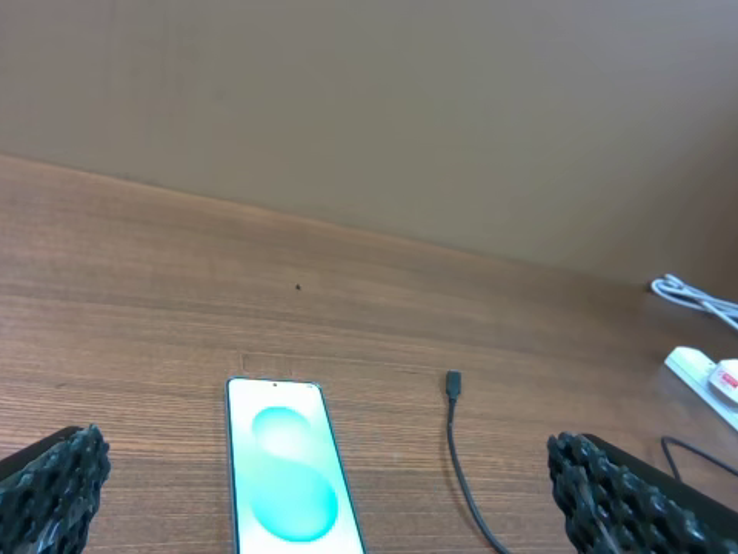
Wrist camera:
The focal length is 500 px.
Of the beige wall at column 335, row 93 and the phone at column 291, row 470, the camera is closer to the phone.
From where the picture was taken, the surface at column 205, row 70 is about 52.0 centimetres away.
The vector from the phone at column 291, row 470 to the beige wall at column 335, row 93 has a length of 42.5 centimetres.
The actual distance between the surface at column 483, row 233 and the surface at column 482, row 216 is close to 2.8 centimetres.
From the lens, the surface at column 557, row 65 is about 62.0 centimetres away.
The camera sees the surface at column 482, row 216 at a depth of 71.3 centimetres.
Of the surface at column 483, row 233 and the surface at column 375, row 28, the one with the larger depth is the surface at column 483, row 233.
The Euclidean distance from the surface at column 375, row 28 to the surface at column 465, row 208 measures 26.6 centimetres.
